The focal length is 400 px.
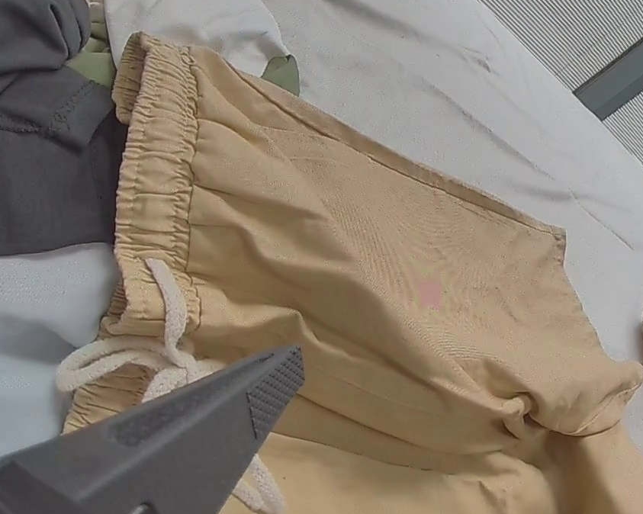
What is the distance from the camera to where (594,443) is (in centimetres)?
25.8

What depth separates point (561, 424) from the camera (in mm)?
247

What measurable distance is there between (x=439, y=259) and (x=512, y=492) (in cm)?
18.4

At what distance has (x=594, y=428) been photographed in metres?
0.263

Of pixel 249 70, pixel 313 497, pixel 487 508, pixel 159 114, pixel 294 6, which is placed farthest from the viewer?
pixel 294 6

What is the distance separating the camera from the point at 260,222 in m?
0.173

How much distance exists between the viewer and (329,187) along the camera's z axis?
270 millimetres

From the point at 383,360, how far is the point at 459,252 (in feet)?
0.612

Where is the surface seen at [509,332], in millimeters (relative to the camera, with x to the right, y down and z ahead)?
(156, 72, 324)

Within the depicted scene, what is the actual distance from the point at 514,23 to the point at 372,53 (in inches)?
37.15

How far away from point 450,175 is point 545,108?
527 mm

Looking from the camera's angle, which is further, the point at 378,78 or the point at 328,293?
the point at 378,78

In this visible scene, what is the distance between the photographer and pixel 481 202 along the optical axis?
0.384 m

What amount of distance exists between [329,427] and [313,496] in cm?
3.6

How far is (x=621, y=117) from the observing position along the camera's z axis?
42.21 inches

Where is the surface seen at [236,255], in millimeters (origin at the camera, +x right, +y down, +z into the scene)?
(-35, 0, 174)

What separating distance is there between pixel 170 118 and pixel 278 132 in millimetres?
102

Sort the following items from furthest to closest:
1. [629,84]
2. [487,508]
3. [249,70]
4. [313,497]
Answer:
[629,84]
[249,70]
[487,508]
[313,497]

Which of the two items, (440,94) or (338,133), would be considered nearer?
(338,133)

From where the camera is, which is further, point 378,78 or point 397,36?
point 397,36

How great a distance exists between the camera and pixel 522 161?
0.487 metres

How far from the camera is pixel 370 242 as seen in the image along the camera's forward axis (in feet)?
0.901

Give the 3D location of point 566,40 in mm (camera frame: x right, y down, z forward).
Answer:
(775, -704, 991)
